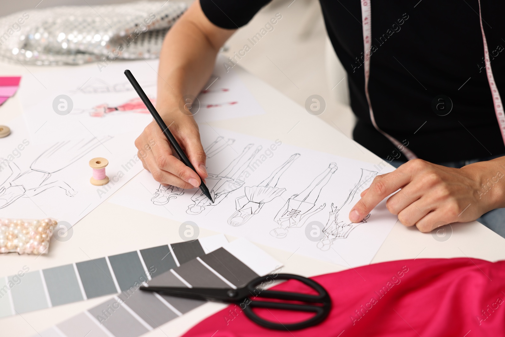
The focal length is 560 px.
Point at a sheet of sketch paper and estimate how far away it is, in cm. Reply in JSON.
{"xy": [274, 198], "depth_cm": 55.8}
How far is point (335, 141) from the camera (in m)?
0.635
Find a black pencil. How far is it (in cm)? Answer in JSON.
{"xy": [165, 129], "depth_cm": 57.7}
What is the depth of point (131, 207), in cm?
54.2
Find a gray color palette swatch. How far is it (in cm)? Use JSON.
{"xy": [62, 285], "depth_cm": 47.3}
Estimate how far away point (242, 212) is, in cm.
54.2
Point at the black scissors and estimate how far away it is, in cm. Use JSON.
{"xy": [253, 292], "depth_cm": 46.2}
